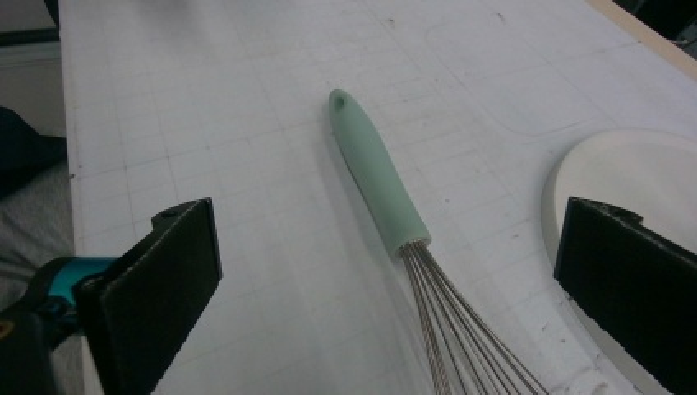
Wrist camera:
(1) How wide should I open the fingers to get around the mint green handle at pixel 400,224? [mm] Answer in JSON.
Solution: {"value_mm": 23}
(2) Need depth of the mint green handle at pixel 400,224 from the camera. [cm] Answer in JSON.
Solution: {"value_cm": 17.5}
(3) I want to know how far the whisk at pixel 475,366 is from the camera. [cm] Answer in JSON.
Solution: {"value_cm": 16.8}
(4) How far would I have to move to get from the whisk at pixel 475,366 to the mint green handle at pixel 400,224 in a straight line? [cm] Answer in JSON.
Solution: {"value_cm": 7.5}
